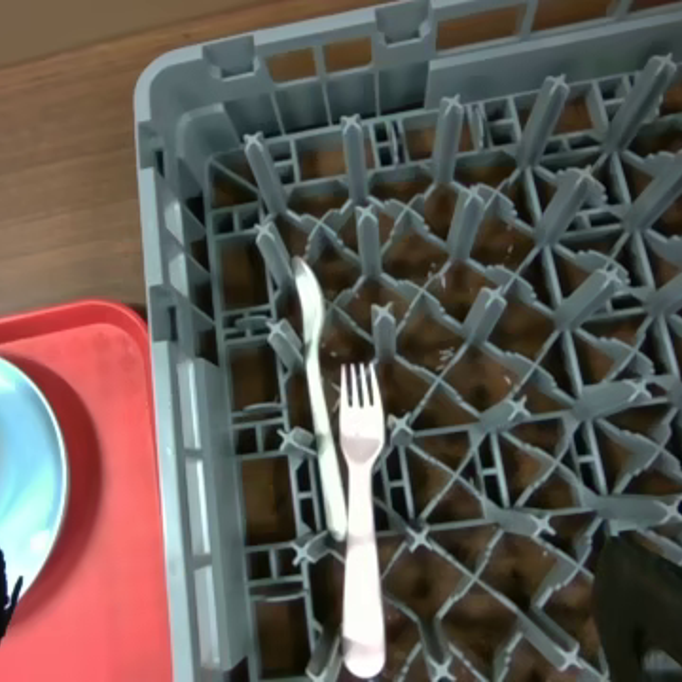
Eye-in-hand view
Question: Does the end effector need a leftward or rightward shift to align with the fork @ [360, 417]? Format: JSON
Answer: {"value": "right"}

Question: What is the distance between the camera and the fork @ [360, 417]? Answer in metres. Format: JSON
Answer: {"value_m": 0.338}

